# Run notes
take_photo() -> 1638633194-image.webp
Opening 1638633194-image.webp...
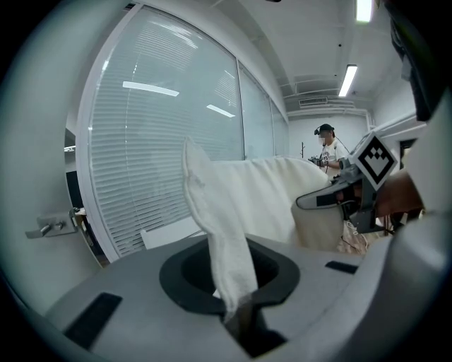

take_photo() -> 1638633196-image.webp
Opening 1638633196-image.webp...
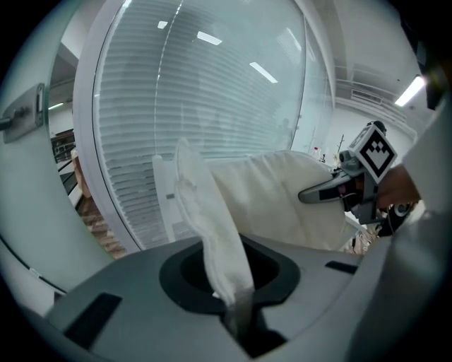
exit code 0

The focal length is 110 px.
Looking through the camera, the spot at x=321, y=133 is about 1.405 m away.
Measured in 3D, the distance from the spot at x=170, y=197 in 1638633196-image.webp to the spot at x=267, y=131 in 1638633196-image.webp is 0.561 m.
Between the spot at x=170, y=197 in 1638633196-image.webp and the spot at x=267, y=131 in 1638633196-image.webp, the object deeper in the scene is the spot at x=267, y=131 in 1638633196-image.webp.
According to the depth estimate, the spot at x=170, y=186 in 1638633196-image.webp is 0.303 m from the camera.
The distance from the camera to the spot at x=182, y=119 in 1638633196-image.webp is 0.286 m.
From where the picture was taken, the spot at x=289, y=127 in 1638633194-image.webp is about 3.288 m away.
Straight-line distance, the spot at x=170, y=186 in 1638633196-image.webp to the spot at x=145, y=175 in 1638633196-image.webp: 0.091 m.
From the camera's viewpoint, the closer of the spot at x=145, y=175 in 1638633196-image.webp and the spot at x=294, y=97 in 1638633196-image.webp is the spot at x=145, y=175 in 1638633196-image.webp.
